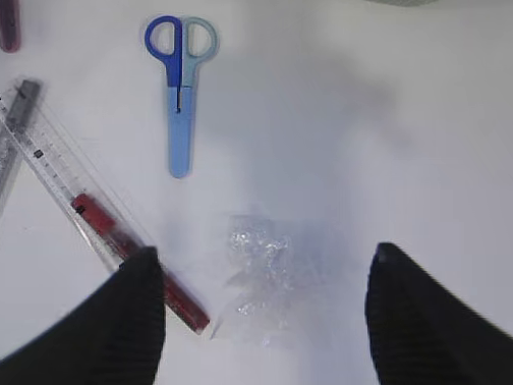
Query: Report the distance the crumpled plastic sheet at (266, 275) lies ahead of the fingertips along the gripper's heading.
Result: 7.8 in.
